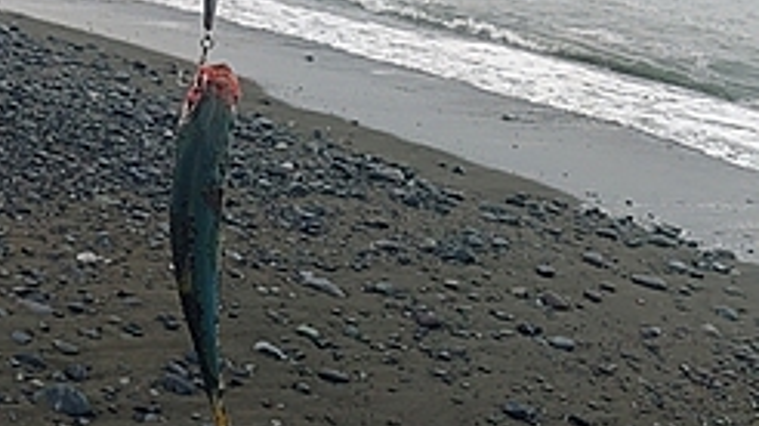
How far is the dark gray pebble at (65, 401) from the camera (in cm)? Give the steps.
Edge pixels: (45, 388), (93, 416)
Physical span ≈ 28.0 cm
Apparent span = √((93 - 45)² + (416 - 388)²) = 56 px
Focal length ≈ 1240 px
Distance from the camera = focal length · physical span / apparent span = 1240 · 28.0 / 56 = 620.0 cm
